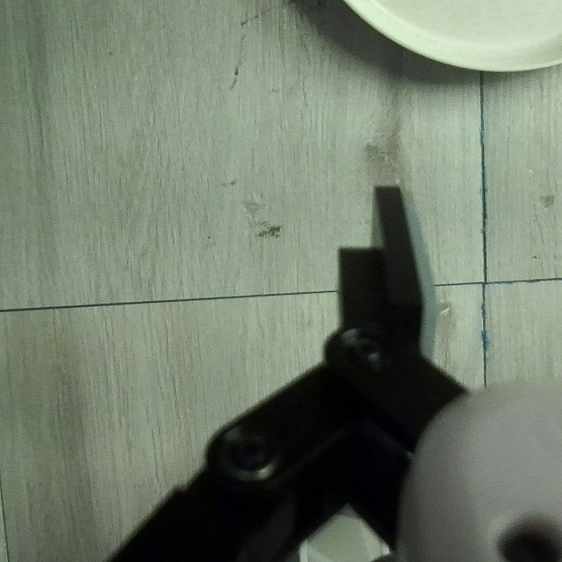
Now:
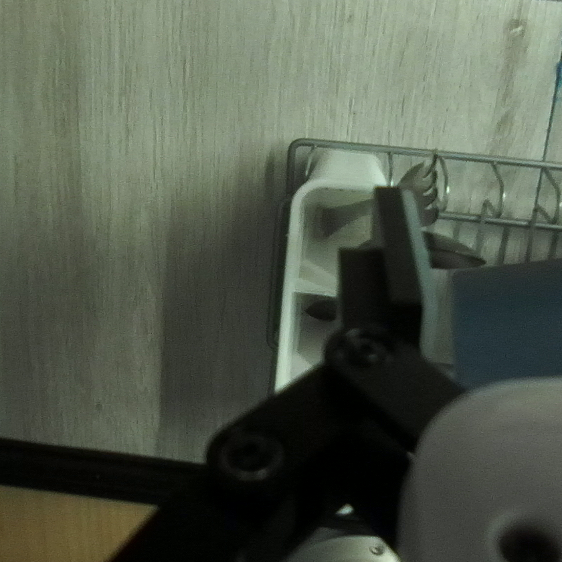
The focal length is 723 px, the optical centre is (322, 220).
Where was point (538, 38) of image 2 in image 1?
[463, 315]
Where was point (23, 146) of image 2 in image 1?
[34, 472]
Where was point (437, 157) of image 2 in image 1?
hidden
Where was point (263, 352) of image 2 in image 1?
out of view
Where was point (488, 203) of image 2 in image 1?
hidden
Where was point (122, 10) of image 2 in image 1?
[114, 344]
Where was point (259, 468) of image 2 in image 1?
on the gripper
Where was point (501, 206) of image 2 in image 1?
hidden
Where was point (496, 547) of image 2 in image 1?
on the gripper
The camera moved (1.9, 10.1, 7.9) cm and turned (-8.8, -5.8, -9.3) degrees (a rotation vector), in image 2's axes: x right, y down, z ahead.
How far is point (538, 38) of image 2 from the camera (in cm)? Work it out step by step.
Same point in image 1: (463, 315)
Lens distortion: small
With the camera's turn undone = (463, 315) rotated by (8.8, 5.8, 9.3) degrees = (530, 233)
Parallax in y = 233 − 38 = 195 px
Pixels from centre = 233 − 220 = 13 px
Depth = (focal length × move down − pixels from centre × move ahead) / parallax = (723 × 10.1 − 13 × 7.9) / 195 = (7302.3 − 102.7) / 195 = 7199.6 / 195 = 36.9 cm
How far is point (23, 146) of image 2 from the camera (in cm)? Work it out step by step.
Same point in image 1: (34, 472)
Lens distortion: small
With the camera's turn undone = (34, 472) rotated by (8.8, 5.8, 9.3) degrees = (99, 307)
Parallax in y = 307 − 146 = 161 px
Pixels from centre = 307 − 220 = 87 px
Depth = (focal length × move down − pixels from centre × move ahead) / parallax = (723 × 10.1 − 87 × 7.9) / 161 = (7302.3 − 687.3) / 161 = 6615 / 161 = 41.1 cm
